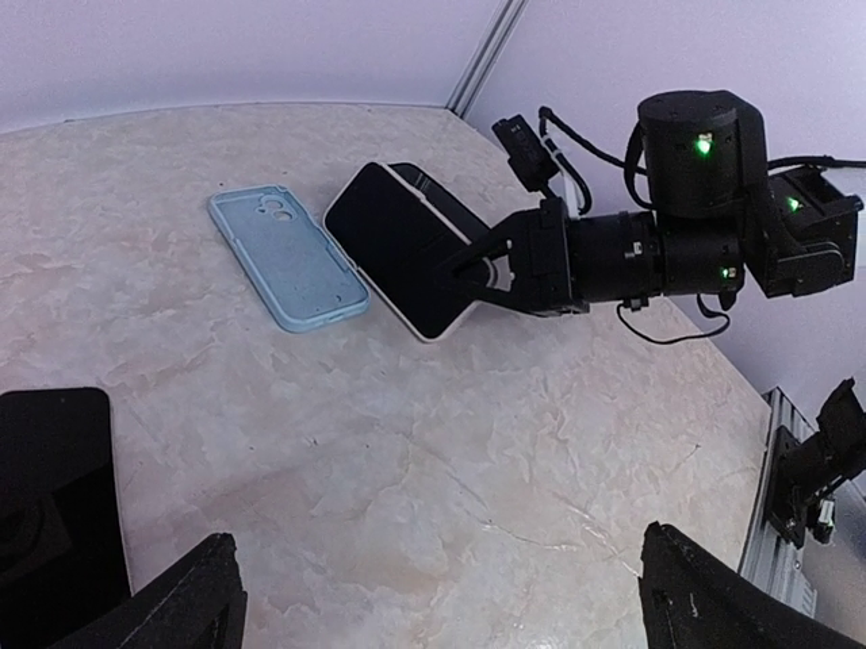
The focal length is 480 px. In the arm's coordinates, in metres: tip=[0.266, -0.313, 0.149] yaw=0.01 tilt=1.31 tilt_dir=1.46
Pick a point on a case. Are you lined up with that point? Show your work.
Case: at (286, 257)
Going straight down, the gripper lands at: (313, 644)
Gap right in the picture ≈ -0.061 m
Gap up in the picture ≈ 0.256 m
Picture right, in the arm's axes = (cos(yaw), sin(yaw)) = (cos(0.01), sin(0.01)) = (1.000, 0.010)
Picture up, in the arm's axes = (-sin(yaw), cos(yaw)) = (-0.010, 1.000)
Move = gap right * picture right + gap up * picture up = -0.061 * (1.000, 0.010) + 0.256 * (-0.010, 1.000) = (-0.064, 0.255) m
Target = tip + move = (0.266, -0.313) + (-0.064, 0.255) = (0.202, -0.058) m
Length of the move = sqrt((-0.064)^2 + 0.255^2) = 0.263 m
Lined up (within 0.02 m)? 0.263 >= 0.02, so no
